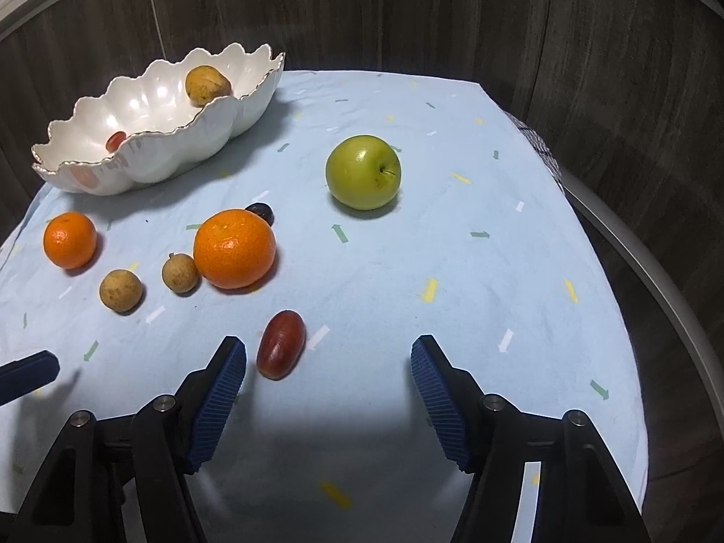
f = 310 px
What's the green apple at pixel (364,170)'s width, in cm? A rough figure will do. Answer: 5 centimetres
What's the oblong glossy red fruit at pixel (282,340)'s width, in cm? A rough figure will do. Answer: 2 centimetres
Of the two, the green apple at pixel (364,170) and the oblong glossy red fruit at pixel (282,340), which is closest to the camera? Answer: the oblong glossy red fruit
Determine the length of the oblong glossy red fruit at pixel (282,340). Measure in cm. A rough figure will do. Answer: 3 centimetres
Let me know the depth of the white scalloped bowl at pixel (172,134). Measure in cm. A rough figure will do. Answer: 18 centimetres
